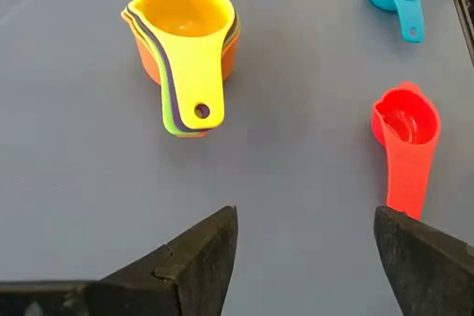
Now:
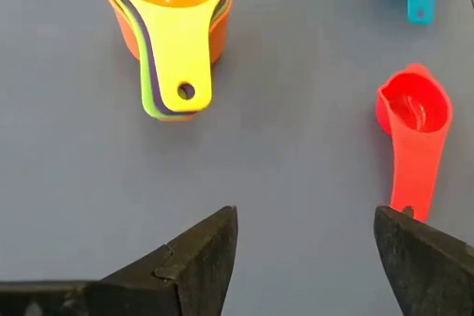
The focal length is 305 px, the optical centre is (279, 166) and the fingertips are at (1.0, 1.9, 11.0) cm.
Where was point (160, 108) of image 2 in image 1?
[178, 126]
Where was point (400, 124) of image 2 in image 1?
[393, 136]
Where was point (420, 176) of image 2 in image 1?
[413, 184]
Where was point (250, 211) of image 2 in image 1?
[253, 215]
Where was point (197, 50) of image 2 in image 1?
[211, 74]
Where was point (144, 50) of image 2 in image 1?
[164, 76]
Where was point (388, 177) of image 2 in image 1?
[383, 184]
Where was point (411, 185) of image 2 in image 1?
[404, 192]
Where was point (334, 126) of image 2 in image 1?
[333, 138]
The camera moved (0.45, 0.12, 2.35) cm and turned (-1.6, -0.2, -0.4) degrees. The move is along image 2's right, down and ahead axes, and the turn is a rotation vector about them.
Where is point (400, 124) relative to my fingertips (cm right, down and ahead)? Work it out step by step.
In image 1: (393, 136)
Lens distortion: small
With the camera's turn undone = (393, 136) rotated by (1.6, 0.2, 0.4) degrees = (395, 128)
Parallax in x = 395 − 400 = -5 px, too small to triangulate
Depth ≈ 23.7 cm
Right of the camera = (x − centre x) × depth ÷ focal length = (400 − 279) × 23.7 ÷ 305 = 9.4 cm
Down from the camera = (y − centre y) × depth ÷ focal length = (124 − 166) × 23.7 ÷ 305 = -3.3 cm
Offset = (right, down, depth) − fingertips = (9.4, -3.3, 23.7) − (1.0, 1.9, 11.0) = (8.4, -5.2, 12.7) cm
If I closed now, would that point be between the fingertips? no
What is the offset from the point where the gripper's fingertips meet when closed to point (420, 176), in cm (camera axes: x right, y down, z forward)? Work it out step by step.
In image 1: (413, 184)
Lens distortion: small
With the camera's turn undone = (413, 184) rotated by (1.6, 0.2, 0.4) degrees = (414, 176)
Parallax in x = 414 − 420 = -6 px, too small to triangulate
Depth ≈ 23.5 cm
Right of the camera = (x − centre x) × depth ÷ focal length = (420 − 279) × 23.5 ÷ 305 = 10.9 cm
Down from the camera = (y − centre y) × depth ÷ focal length = (176 − 166) × 23.5 ÷ 305 = 0.8 cm
Offset = (right, down, depth) − fingertips = (10.9, 0.8, 23.5) − (1.0, 1.9, 11.0) = (9.9, -1.1, 12.5) cm
If I closed now, would that point be between the fingertips? no
